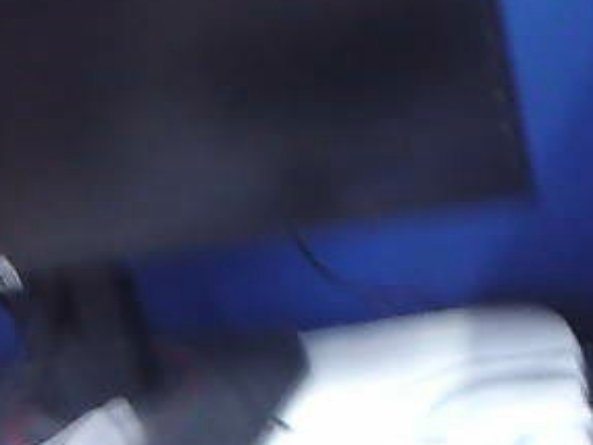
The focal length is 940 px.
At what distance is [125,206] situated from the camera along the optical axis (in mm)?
526

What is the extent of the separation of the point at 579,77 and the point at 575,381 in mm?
184

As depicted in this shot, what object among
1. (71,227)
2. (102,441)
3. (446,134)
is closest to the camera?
(446,134)

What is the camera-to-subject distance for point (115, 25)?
1.591 ft

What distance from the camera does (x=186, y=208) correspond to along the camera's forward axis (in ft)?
1.70

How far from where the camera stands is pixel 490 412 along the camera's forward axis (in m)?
0.56

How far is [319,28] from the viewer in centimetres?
45.8

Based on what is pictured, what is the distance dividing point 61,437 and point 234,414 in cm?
11.8

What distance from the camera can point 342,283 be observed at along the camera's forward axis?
655 millimetres

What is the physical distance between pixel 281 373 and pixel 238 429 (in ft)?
0.19

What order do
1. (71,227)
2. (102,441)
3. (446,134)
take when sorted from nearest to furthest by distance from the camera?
(446,134) < (71,227) < (102,441)

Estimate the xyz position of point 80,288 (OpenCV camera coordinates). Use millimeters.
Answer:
(-129, 39, 586)

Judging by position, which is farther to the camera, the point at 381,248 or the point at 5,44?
the point at 381,248

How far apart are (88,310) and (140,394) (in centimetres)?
6.9

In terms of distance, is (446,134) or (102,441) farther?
(102,441)

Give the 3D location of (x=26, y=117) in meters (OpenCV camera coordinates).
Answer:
(-0.142, -0.056, 0.518)

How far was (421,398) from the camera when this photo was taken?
588mm

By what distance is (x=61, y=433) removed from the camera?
641 mm

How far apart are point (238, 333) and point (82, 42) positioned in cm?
26.6

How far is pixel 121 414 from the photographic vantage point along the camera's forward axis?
63.1cm

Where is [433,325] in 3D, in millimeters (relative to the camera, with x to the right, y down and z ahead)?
(96, 72, 659)

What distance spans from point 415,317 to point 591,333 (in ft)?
0.41
